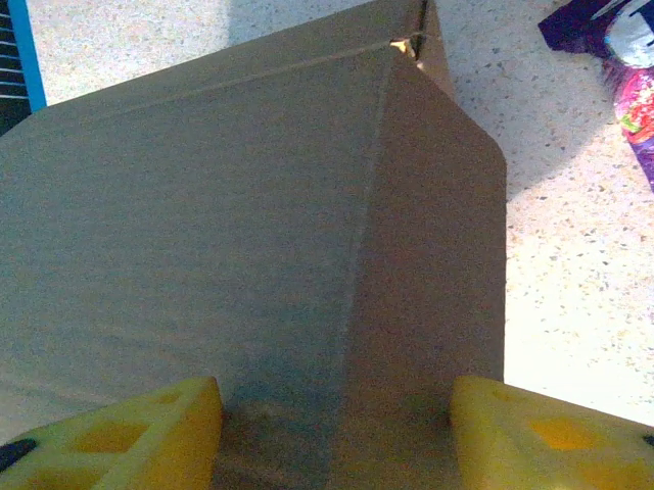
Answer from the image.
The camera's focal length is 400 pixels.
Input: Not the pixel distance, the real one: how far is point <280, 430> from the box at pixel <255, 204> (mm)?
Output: They're about 63mm apart.
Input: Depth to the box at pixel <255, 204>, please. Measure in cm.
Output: Around 12cm.
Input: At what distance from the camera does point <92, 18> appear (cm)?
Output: 46cm from the camera.
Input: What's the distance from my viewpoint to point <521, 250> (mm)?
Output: Point <521, 250> sits about 263mm away.
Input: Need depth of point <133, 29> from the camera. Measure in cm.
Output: The camera is 42cm from point <133, 29>.
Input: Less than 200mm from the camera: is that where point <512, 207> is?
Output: no
